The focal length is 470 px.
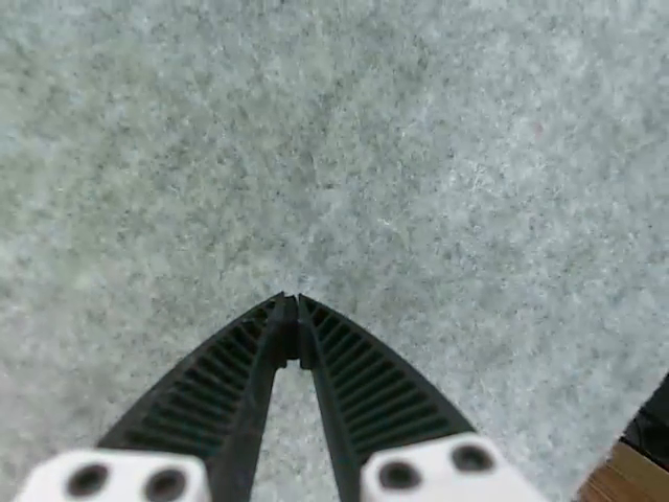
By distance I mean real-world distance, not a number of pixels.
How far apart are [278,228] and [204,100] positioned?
4.1 centimetres

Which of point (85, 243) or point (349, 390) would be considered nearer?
point (349, 390)

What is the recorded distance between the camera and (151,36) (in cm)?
12.8

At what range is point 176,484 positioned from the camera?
74 mm

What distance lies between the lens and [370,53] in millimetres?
135

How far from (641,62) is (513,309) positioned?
0.084 m

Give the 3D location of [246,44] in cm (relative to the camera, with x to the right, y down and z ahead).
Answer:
(-2.3, -5.5, 13.1)

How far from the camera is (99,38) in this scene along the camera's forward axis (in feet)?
0.416

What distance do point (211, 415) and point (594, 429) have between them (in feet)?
0.419

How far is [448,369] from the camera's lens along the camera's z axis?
5.80 inches

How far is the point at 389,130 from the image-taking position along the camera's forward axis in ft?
0.453

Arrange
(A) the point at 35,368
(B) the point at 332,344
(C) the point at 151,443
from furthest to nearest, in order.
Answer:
(A) the point at 35,368, (B) the point at 332,344, (C) the point at 151,443

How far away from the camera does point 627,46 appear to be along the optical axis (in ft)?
0.471

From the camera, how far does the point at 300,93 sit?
13.4cm

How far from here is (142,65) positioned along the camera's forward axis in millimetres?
129

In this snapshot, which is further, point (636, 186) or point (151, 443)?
point (636, 186)

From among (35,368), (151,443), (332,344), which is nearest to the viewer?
(151,443)

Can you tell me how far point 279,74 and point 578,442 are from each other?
147mm

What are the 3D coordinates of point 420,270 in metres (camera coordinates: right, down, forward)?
(0.028, 0.008, 0.144)

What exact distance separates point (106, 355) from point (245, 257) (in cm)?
4.8

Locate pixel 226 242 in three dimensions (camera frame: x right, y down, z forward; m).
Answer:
(-0.029, -0.001, 0.136)

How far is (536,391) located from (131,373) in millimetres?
123

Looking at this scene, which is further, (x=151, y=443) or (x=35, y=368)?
(x=35, y=368)
